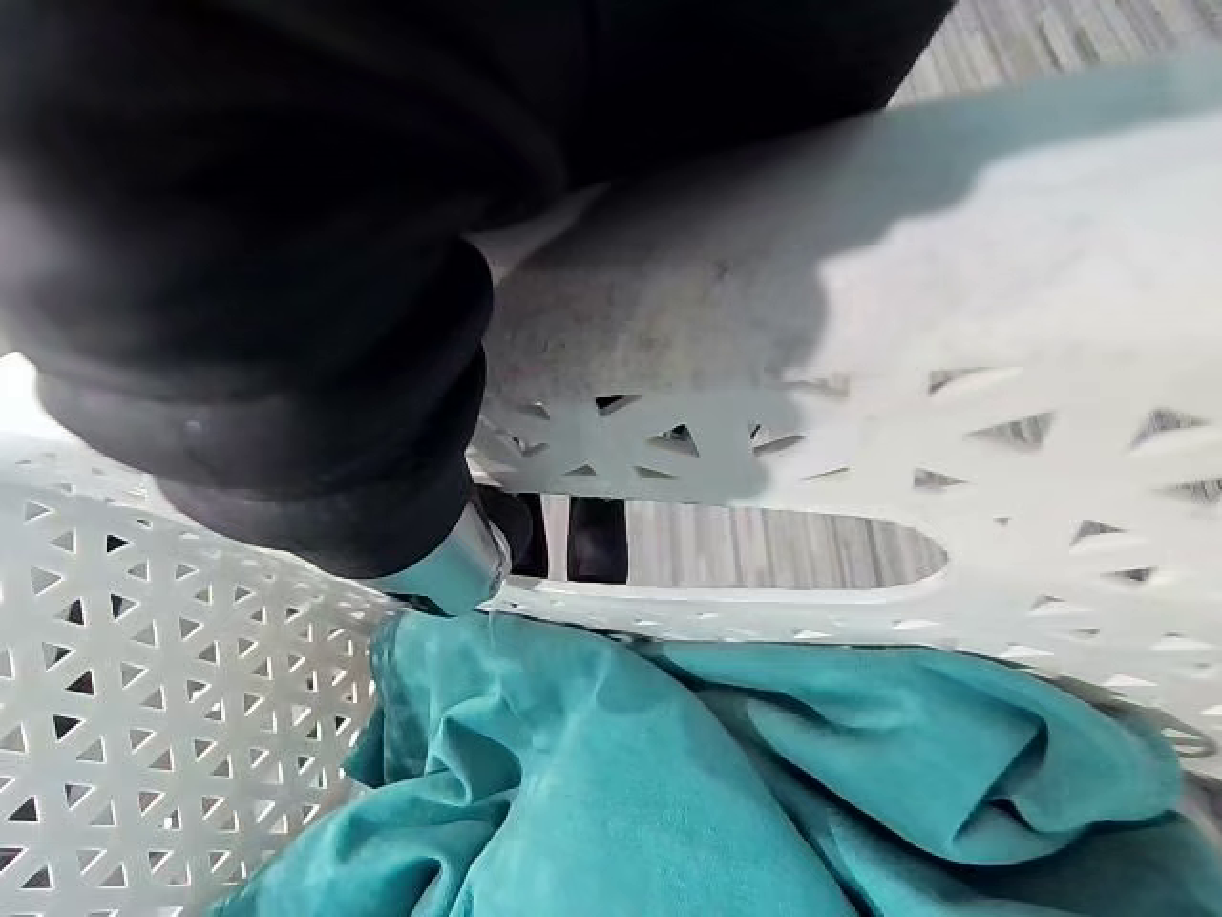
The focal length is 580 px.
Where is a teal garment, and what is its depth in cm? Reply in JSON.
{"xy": [837, 782], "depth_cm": 10.8}
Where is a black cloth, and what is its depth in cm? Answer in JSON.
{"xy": [249, 300], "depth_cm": 4.2}
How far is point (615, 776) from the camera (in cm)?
11.4
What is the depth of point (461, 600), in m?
0.097
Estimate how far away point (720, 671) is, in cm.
12.9
